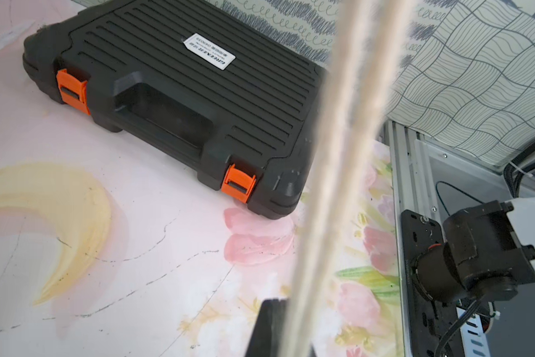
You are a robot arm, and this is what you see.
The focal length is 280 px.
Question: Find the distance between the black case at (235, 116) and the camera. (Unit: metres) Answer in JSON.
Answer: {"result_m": 0.367}

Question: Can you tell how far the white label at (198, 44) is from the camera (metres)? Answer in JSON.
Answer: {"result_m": 0.422}

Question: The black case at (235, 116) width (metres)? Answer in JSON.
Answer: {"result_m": 0.346}

